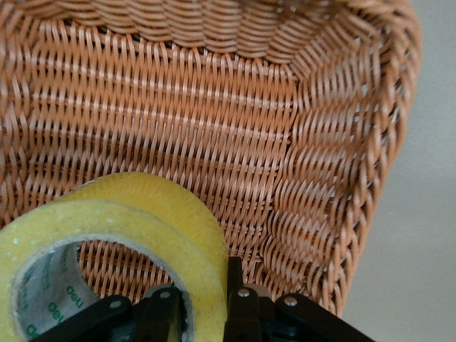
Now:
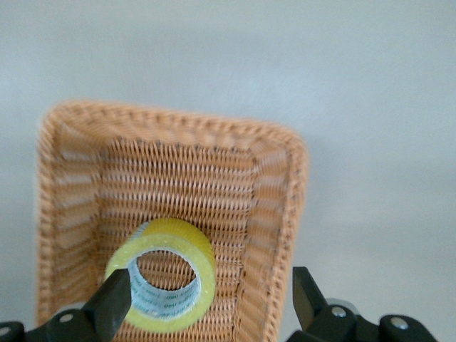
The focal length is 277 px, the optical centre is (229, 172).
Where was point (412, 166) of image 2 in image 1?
out of view
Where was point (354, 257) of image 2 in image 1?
[428, 256]
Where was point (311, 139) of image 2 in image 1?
hidden
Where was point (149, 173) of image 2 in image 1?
[116, 92]
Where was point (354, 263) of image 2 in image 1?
[426, 265]
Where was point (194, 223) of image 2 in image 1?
[187, 184]
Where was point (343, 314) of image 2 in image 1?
on the gripper
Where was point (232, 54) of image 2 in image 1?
out of view
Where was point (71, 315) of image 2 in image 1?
on the gripper
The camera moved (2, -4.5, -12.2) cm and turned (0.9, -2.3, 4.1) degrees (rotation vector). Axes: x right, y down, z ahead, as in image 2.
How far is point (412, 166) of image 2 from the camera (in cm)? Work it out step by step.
In image 1: out of view, so can't triangulate
Estimated depth ≈ 31.6 cm
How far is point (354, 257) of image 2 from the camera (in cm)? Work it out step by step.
In image 1: (428, 256)
Lens distortion: small
Without the rotation = (428, 256) rotated by (-0.9, 2.3, -4.1) degrees = (452, 248)
Disparity in x = 452 - 354 = 98 px
Pixels from centre = 452 - 229 = 223 px
Depth = (focal length * move right - pixels from centre * move ahead) / disparity = (277 * 2 - 223 * (-12.2)) / 98 = (554 - (-2720.6)) / 98 = 3274.6 / 98 = 33.4 cm
